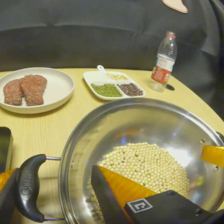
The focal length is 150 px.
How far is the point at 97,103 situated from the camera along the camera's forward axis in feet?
1.183

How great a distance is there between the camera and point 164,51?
419 mm

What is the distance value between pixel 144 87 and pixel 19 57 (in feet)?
1.446

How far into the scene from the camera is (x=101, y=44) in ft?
1.538

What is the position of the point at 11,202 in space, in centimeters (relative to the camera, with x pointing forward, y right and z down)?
(7.4, -6.8, 8.5)

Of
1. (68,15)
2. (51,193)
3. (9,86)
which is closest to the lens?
(51,193)

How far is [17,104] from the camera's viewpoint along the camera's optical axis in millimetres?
283

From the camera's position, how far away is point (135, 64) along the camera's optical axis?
0.591 meters

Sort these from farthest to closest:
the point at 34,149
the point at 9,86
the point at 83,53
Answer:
the point at 83,53
the point at 9,86
the point at 34,149

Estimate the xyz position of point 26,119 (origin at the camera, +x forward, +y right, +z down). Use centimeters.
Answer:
(26.2, -17.4, 2.0)

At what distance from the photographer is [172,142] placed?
0.268m

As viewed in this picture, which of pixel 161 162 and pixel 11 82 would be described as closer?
pixel 161 162

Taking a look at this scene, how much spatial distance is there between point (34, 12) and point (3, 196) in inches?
19.69

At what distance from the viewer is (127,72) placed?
0.574 m

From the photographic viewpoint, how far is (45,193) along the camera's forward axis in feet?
0.535

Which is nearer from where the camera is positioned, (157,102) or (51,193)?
(51,193)

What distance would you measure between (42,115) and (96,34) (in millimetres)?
363

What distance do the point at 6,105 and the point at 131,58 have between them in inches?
19.74

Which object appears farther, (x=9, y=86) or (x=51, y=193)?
(x=9, y=86)

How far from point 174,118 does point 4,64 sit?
1.733 ft

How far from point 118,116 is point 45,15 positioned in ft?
1.319

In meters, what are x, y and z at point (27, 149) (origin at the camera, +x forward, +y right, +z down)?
(0.208, -0.137, 0.076)

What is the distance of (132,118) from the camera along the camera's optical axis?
249 mm
